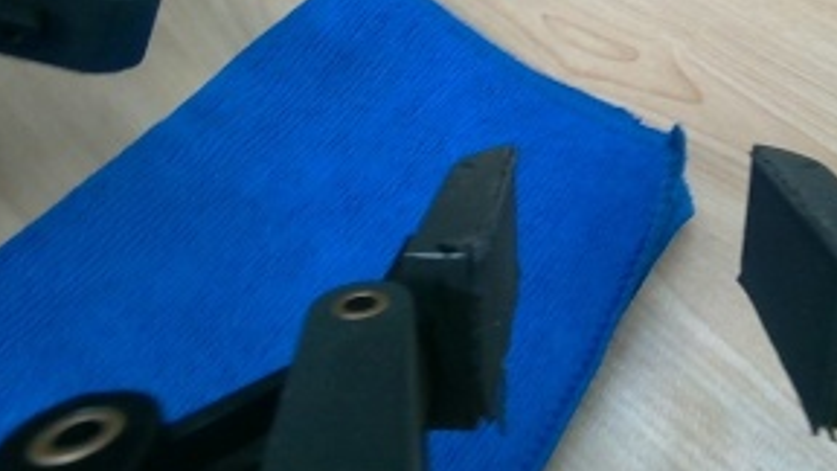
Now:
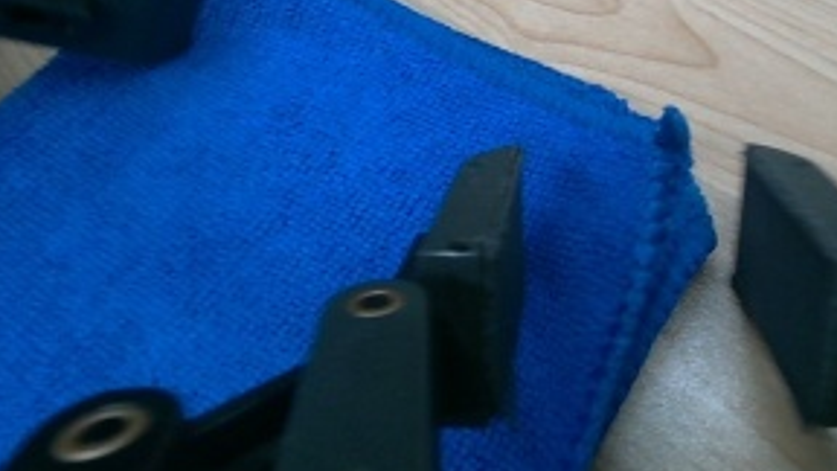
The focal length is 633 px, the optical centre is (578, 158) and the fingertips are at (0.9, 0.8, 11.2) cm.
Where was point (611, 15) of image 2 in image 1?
[631, 62]
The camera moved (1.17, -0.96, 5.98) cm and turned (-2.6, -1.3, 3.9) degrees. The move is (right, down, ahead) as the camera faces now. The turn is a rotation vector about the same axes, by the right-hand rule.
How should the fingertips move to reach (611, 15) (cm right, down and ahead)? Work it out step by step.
Match in image 1: (631, 62)
Lens distortion: small
With the camera's turn undone = (631, 62) rotated by (2.6, 1.3, -3.9) degrees = (638, 28)
Parallax in x = 638 - 611 = 27 px
Pixels from centre = 638 - 578 = 60 px
Depth = (focal length · move right - pixels from centre · move ahead) / parallax = (633 · 1.17 - 60 · 5.98) / 27 = (740.61 - 358.8) / 27 = 381.81 / 27 = 14.1 cm
Right of the camera = (x - centre x) · depth / focal length = (611 - 578) · 14.1 / 633 = 0.7 cm
Down from the camera = (y - centre y) · depth / focal length = (15 - 158) · 14.1 / 633 = -3.2 cm
Offset = (right, down, depth) - fingertips = (0.7, -3.2, 14.1) - (0.9, 0.8, 11.2) = (-0.2, -4.0, 2.9) cm
Would closing now pinch that exact spot? no
